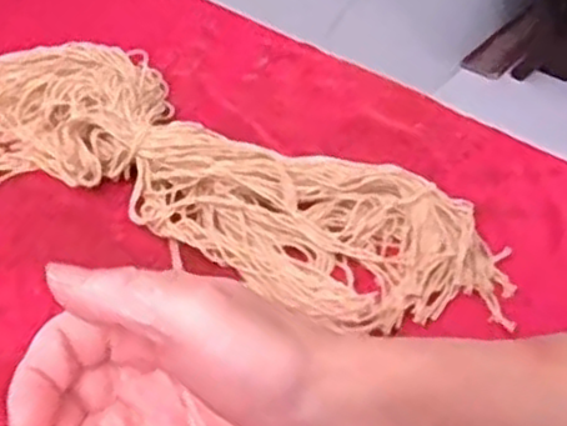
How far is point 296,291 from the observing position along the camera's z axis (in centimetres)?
44.4

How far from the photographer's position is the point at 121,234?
0.485m

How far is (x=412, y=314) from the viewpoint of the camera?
1.439 feet

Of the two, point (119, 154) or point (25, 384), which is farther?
point (119, 154)

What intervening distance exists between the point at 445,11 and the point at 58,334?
170.7cm

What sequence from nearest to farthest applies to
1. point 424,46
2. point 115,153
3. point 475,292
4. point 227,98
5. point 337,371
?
1. point 337,371
2. point 475,292
3. point 115,153
4. point 227,98
5. point 424,46

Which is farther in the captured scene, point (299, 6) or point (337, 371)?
point (299, 6)

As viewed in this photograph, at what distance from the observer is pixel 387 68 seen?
1.996 metres

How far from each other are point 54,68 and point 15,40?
0.276ft

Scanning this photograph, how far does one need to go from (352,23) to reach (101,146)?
60.63 inches

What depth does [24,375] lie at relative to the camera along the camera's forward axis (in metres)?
0.312

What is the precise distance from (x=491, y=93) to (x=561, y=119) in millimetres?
176

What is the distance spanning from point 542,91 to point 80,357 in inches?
69.32

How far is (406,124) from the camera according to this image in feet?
1.812

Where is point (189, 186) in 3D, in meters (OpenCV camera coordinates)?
(-0.054, -0.015, 0.494)

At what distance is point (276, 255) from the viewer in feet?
1.513

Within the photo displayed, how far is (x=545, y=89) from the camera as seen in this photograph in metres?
1.911

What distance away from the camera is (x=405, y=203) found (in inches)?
19.07

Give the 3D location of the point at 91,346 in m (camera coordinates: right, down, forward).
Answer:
(-0.072, 0.050, 0.329)

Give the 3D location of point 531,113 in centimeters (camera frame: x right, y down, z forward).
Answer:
(59.3, -23.9, 196.0)

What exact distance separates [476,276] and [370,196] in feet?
0.259

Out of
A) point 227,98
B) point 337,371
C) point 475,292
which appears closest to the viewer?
point 337,371

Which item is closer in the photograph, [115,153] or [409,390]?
[409,390]
